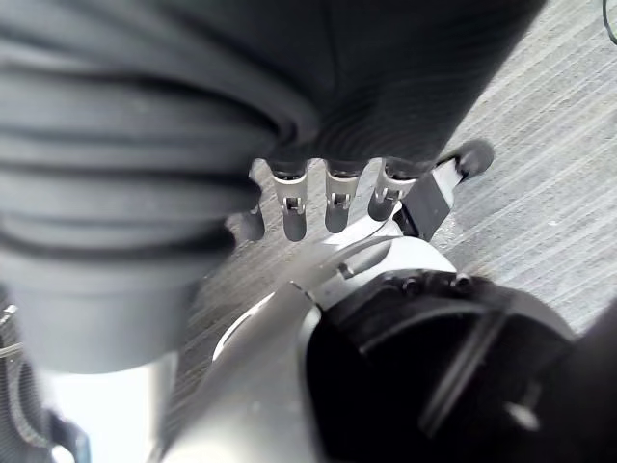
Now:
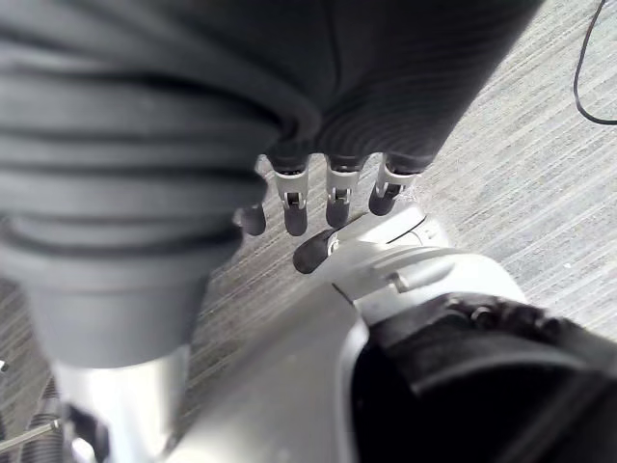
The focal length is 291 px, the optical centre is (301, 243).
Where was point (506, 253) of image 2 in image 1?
[487, 212]
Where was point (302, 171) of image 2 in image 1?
on the gripper
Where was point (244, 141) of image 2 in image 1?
on the gripper
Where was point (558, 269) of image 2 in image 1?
[543, 227]
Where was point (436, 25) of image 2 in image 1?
on the gripper
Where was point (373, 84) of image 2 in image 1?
on the gripper
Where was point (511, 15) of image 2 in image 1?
on the gripper
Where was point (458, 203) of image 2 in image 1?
hidden
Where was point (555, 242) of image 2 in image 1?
[539, 199]
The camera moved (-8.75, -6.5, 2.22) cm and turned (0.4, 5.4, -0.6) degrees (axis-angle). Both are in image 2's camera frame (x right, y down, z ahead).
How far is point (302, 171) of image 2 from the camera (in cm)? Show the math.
Same point in image 1: it moves with the camera, so can't triangulate
Depth by eye ≈ 13.6 cm
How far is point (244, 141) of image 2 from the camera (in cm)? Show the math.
Same point in image 1: it moves with the camera, so can't triangulate
Depth by eye ≈ 5.7 cm
